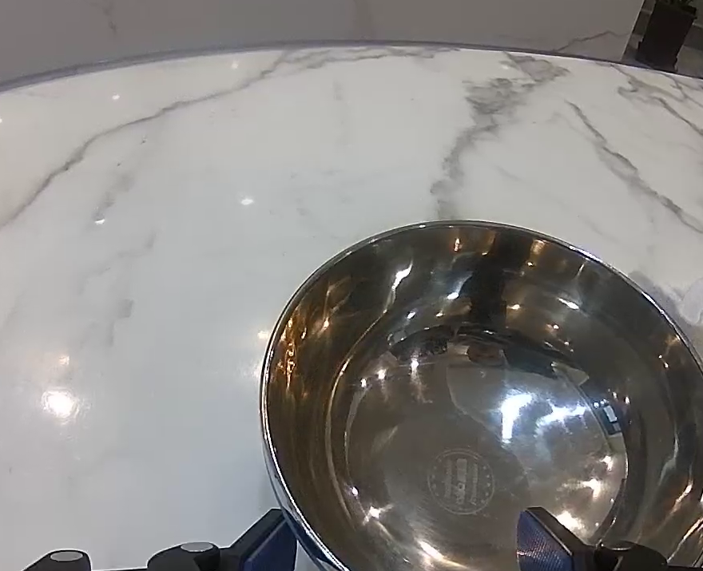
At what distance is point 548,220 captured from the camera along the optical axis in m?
0.306

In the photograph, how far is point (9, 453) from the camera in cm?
19.2

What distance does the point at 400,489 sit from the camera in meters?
0.148

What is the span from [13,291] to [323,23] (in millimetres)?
1202

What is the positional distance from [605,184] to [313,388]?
0.867ft

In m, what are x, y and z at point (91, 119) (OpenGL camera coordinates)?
(-0.164, 0.109, -0.342)

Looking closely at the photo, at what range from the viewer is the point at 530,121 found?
378 mm

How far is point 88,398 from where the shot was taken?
0.692ft

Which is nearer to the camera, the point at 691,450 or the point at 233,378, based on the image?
the point at 691,450

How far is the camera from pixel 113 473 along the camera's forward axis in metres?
0.191

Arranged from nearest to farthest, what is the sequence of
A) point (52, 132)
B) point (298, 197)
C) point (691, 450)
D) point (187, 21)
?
point (691, 450), point (298, 197), point (52, 132), point (187, 21)

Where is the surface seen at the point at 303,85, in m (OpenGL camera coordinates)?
(-0.033, 0.132, -0.378)

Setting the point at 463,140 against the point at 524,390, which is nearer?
the point at 524,390

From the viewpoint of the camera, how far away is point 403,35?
4.396 feet

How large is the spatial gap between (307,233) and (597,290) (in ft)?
0.489

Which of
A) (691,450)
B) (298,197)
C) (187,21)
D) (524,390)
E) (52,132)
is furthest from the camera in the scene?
(187,21)

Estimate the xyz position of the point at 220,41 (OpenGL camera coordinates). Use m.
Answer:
(-0.301, 0.559, -1.258)

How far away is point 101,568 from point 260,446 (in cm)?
7.1

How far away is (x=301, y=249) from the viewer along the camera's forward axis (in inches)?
10.74

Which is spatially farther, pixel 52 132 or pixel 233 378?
pixel 52 132

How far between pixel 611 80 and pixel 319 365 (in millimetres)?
422

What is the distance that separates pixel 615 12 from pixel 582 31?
10.9 centimetres

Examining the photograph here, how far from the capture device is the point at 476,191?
12.45 inches
